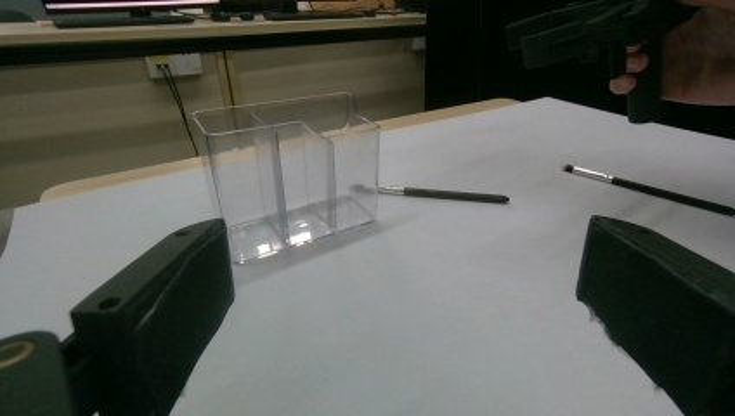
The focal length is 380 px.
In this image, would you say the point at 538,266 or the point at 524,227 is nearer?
the point at 538,266

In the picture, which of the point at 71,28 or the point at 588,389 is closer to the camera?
the point at 588,389

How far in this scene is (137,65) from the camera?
4.067 ft

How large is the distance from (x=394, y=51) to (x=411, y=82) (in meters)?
0.200

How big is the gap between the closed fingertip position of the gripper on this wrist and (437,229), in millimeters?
217

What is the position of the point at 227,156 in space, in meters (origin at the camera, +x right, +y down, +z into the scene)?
(-0.090, -0.033, 0.241)

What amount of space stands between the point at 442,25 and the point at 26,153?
4.810 ft

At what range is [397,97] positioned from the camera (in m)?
1.941

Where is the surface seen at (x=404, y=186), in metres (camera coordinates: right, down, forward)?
(0.038, -0.023, 0.396)

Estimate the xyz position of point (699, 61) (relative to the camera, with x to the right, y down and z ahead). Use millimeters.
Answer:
(255, -113, 288)

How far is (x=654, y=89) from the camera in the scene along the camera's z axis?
307 mm

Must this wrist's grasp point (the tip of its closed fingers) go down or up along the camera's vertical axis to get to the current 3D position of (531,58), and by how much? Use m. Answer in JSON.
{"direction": "up", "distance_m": 0.120}

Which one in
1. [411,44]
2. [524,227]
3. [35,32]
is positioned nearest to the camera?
[524,227]

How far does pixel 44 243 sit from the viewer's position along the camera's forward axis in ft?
1.003

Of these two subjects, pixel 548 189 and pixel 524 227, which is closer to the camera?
pixel 524 227

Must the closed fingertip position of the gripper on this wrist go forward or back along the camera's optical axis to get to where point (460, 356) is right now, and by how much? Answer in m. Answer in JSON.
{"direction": "forward", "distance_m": 0.099}

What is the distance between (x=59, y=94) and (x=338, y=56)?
1.018 meters

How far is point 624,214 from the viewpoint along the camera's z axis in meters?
0.349

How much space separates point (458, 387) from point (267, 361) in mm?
105

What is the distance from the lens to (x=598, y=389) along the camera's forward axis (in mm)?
195

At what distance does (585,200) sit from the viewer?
370 millimetres

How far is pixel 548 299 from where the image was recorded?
25.2 centimetres

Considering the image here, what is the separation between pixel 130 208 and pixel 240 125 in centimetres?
15.4

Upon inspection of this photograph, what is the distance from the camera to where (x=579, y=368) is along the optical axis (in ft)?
0.675

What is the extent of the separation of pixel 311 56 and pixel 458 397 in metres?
1.605

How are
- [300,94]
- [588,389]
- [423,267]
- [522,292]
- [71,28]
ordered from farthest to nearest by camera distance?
[300,94]
[71,28]
[423,267]
[522,292]
[588,389]

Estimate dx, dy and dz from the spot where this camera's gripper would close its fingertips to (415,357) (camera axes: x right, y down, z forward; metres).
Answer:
(0.017, 0.077, 0.098)
